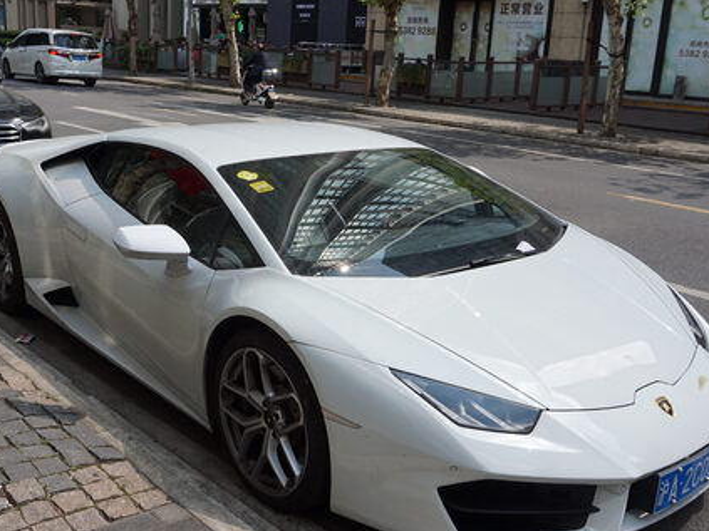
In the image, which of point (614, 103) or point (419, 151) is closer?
point (419, 151)

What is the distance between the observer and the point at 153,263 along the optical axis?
3.83 meters

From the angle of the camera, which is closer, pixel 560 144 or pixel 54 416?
pixel 54 416

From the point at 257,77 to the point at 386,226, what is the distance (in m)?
19.7

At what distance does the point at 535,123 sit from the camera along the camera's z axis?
70.1ft

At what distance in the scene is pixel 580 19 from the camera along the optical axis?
89.9 feet

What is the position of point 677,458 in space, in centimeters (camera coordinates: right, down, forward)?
(108, 64, 286)

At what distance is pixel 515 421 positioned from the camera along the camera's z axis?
8.84 feet

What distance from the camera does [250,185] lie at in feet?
12.3

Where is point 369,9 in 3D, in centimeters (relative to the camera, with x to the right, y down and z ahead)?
(59, -1008, 3399)

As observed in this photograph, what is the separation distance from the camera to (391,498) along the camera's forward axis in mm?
2789

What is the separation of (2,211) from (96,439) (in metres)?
2.27

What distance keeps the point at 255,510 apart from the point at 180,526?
0.35m

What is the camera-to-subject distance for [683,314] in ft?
12.2

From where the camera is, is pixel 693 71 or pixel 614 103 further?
pixel 693 71

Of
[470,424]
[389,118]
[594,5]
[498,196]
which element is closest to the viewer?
[470,424]

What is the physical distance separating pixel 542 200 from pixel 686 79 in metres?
17.2

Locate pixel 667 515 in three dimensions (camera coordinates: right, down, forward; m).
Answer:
(1.07, 0.85, 2.91)

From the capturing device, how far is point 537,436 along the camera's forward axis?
2671 millimetres

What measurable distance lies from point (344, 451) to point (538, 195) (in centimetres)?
838

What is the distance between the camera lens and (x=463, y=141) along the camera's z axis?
55.5 feet

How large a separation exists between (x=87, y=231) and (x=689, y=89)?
24.2 meters

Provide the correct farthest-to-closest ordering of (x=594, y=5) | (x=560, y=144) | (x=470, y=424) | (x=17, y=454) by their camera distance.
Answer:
(x=594, y=5) > (x=560, y=144) > (x=17, y=454) > (x=470, y=424)
